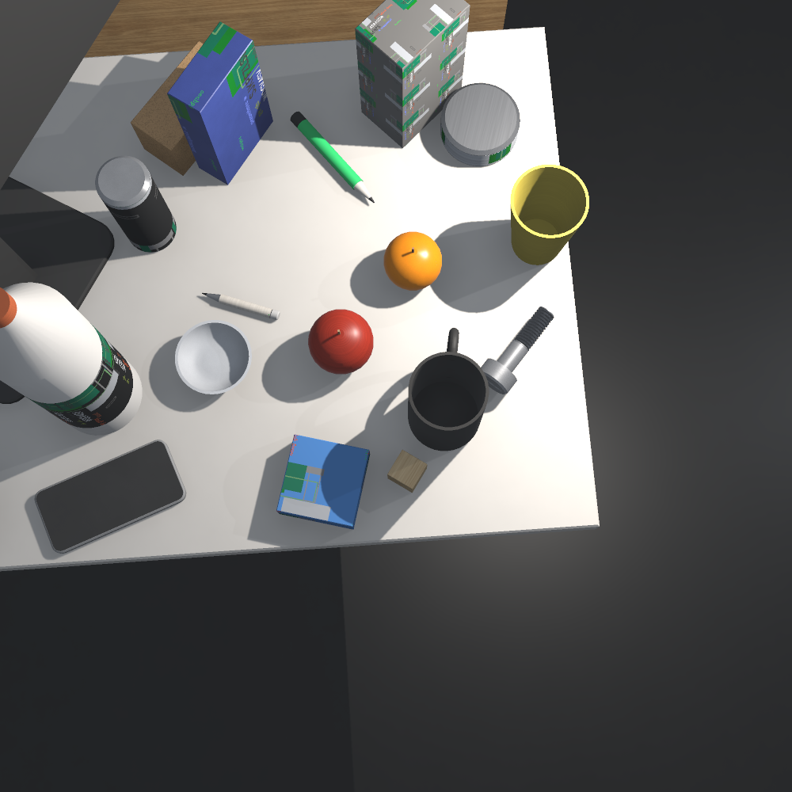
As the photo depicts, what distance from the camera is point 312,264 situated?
46.10 inches

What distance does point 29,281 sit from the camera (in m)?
1.149

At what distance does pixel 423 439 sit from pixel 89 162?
482 millimetres

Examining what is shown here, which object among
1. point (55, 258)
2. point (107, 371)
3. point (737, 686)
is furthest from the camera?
point (737, 686)

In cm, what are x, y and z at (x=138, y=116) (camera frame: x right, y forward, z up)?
(-26.9, 114.0, 29.1)

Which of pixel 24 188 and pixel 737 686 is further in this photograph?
pixel 737 686

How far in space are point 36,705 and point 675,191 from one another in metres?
1.511

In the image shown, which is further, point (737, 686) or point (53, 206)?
point (737, 686)

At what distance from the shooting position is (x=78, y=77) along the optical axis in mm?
1221

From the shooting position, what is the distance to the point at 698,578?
6.399 feet

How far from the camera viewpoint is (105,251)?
1165 millimetres

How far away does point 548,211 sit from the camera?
45.47 inches

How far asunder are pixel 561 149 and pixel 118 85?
1.121m

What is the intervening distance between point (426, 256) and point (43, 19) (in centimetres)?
42.3

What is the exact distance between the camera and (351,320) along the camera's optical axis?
3.600 ft

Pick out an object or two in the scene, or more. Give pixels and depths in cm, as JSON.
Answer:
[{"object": "block", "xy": [407, 470], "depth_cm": 109.2}]

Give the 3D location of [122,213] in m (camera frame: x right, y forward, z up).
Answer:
(-0.266, 1.064, 0.178)

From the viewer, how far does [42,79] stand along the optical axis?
104.2cm
